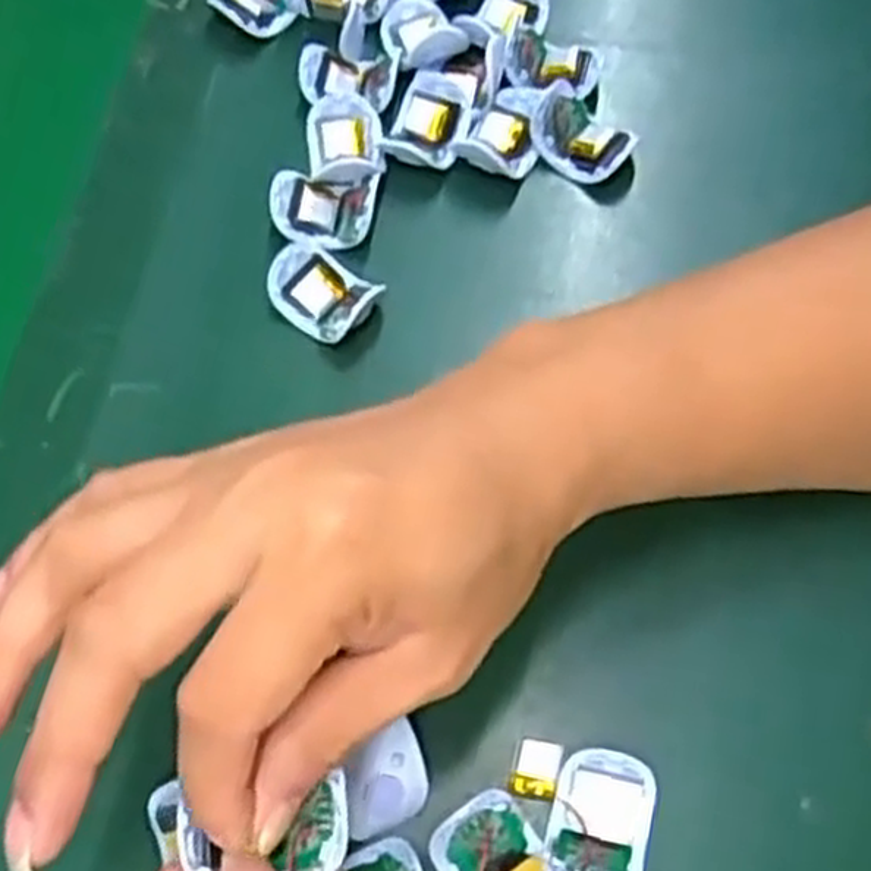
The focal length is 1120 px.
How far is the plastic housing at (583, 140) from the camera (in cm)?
46.4
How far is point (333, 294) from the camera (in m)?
0.421
